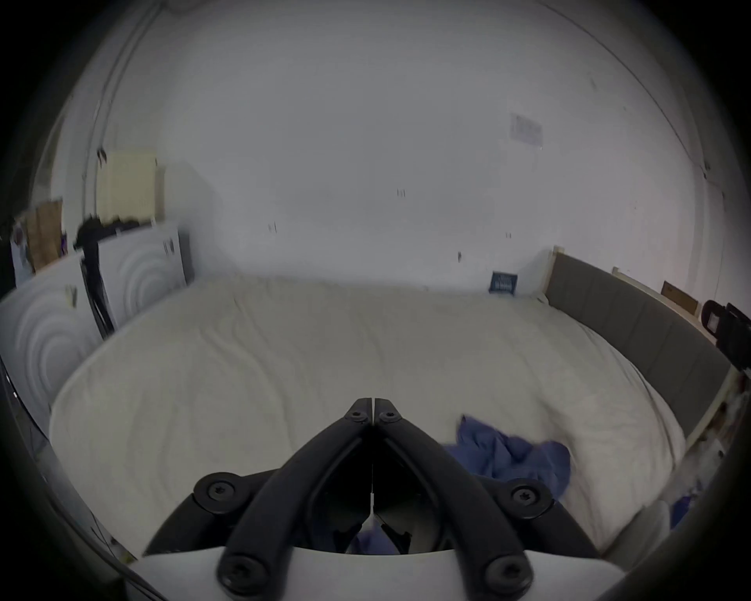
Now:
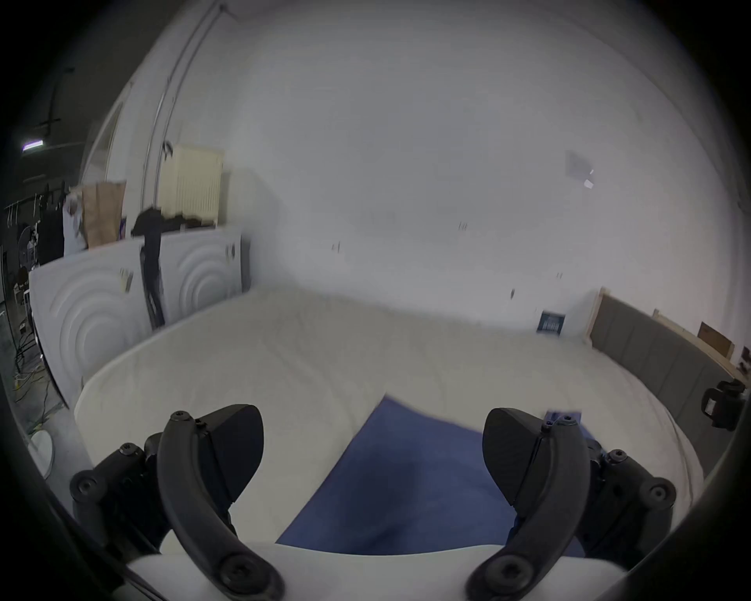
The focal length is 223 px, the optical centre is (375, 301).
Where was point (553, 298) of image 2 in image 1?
[504, 259]
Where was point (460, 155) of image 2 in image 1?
[395, 119]
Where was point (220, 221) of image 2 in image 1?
[158, 218]
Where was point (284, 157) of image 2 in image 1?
[215, 141]
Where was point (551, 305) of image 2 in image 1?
[501, 266]
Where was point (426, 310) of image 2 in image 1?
[371, 280]
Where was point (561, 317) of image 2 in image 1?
[513, 277]
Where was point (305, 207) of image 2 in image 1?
[238, 189]
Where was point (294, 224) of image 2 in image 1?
[229, 209]
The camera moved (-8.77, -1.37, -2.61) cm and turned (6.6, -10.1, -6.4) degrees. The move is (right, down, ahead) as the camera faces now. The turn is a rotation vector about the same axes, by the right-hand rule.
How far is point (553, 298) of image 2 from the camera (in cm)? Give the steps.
In image 1: (504, 259)
Lens distortion: too large to triangulate
Depth by eye ~ 99.4 cm
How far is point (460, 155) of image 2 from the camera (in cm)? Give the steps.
In image 1: (395, 119)
Lens distortion: too large to triangulate
Depth by eye ~ 90.5 cm
